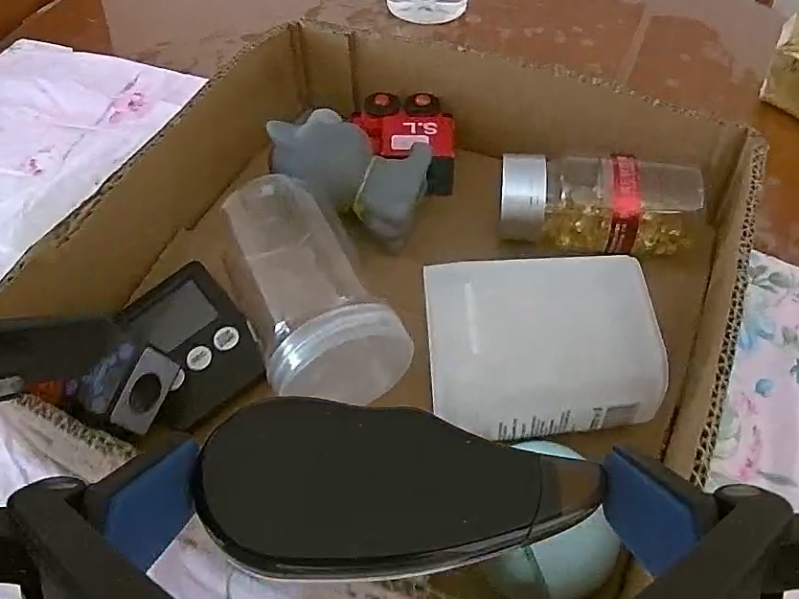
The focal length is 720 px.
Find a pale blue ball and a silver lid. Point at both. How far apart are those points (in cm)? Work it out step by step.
Pale blue ball: at (568, 565), depth ≈ 21.3 cm
Silver lid: at (525, 172), depth ≈ 30.3 cm
Gap in the image plane ≈ 13.9 cm
Depth gap = 30.3 − 21.3 = 9.0 cm
Total distance = √(gap in the image plane² + depth gap²) = √(13.9² + 9.0²) = 16.6 cm
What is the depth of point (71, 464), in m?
0.248
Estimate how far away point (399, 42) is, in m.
0.347
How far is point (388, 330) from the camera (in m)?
0.247
